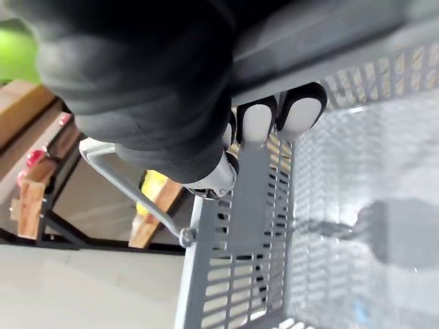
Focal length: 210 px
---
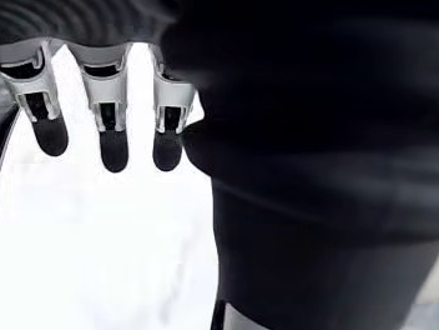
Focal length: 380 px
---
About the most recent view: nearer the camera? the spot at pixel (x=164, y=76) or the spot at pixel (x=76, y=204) spot at pixel (x=164, y=76)
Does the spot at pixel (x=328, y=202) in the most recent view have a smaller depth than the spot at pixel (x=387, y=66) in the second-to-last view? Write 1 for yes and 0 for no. 1
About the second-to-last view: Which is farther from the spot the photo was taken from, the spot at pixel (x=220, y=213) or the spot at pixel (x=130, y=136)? spot at pixel (x=220, y=213)
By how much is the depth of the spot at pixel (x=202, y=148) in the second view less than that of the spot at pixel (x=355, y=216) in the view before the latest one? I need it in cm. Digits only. 19.2
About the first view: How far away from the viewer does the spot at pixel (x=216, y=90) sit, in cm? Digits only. 6.3
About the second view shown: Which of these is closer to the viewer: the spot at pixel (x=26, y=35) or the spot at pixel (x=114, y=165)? spot at pixel (x=26, y=35)
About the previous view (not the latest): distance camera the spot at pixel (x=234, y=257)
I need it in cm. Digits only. 21.1
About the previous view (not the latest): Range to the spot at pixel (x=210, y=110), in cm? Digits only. 6.6
